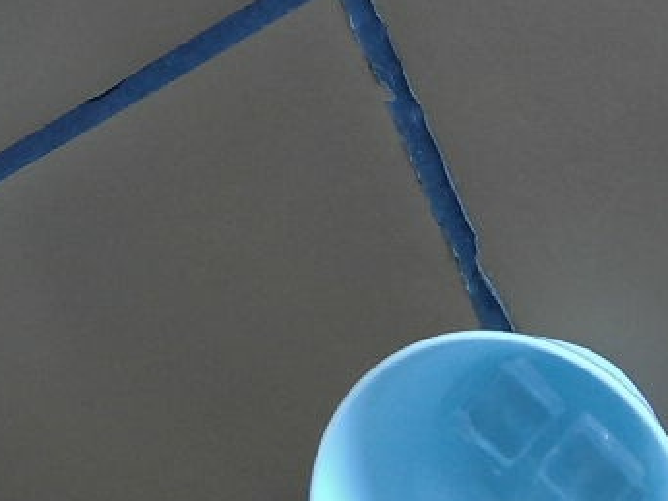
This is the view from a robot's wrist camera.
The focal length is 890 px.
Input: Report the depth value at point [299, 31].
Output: Measured from the camera, point [299, 31] is 28.4 cm away.
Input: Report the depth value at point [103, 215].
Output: Measured from the camera, point [103, 215] is 31.3 cm away.
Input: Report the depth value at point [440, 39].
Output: Measured from the camera, point [440, 39] is 26.7 cm away.
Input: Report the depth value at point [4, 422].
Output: Measured from the camera, point [4, 422] is 32.9 cm away.
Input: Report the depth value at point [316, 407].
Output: Measured from the camera, point [316, 407] is 28.3 cm away.
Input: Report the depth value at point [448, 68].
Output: Measured from the camera, point [448, 68] is 26.6 cm away.
